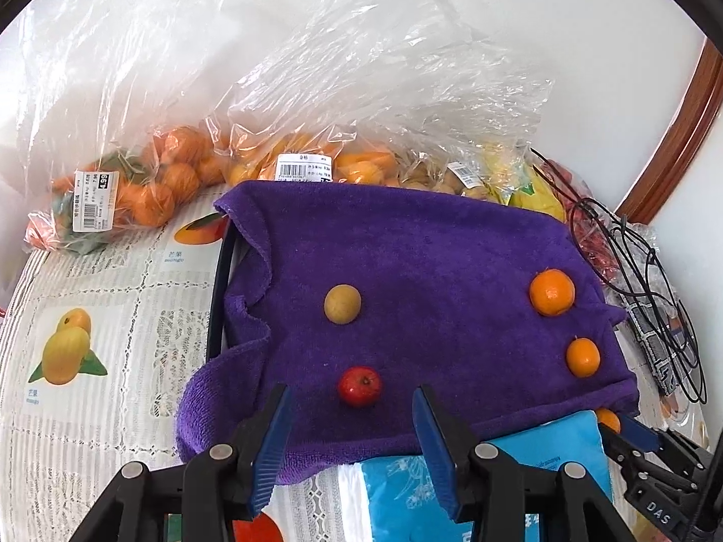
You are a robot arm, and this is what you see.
Input: What is the depth value of the purple towel? A rough figure will do.
Output: 24 cm.
Input: Need the farther of the yellow-green fruit at pixel column 342, row 304 and the blue-and-white tissue pack from the camera.
Output: The yellow-green fruit.
Input: Exceeds 1 cm in width: the yellow-green fruit at pixel column 342, row 304? Write 1 for yes and 0 for no.
Output: 1
Input: The small red fruit at pixel column 359, row 386 is how far from the camera? A rough figure will do.
Output: 17 cm.
